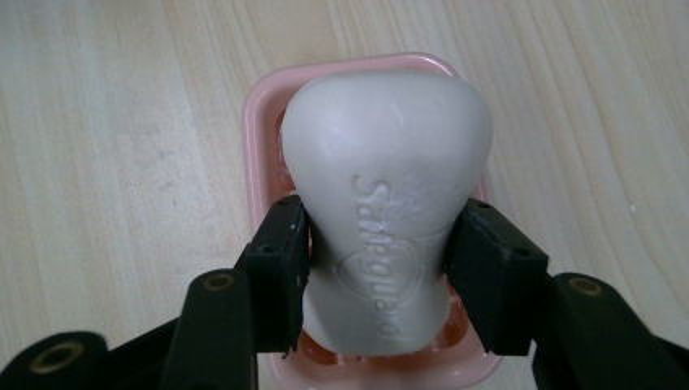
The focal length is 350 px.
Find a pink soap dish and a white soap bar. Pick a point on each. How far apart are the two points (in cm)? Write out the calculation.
Pink soap dish: at (450, 364), depth ≈ 12.1 cm
White soap bar: at (389, 130), depth ≈ 7.4 cm
Difference across the image ≈ 7.7 cm
Depth difference = 12.1 − 7.4 = 4.7 cm
Distance = √(difference across the image² + depth difference²) = √(7.7² + 4.7²) = 9.0 cm
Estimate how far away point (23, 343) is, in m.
0.15
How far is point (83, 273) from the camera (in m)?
0.15
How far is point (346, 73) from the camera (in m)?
0.08
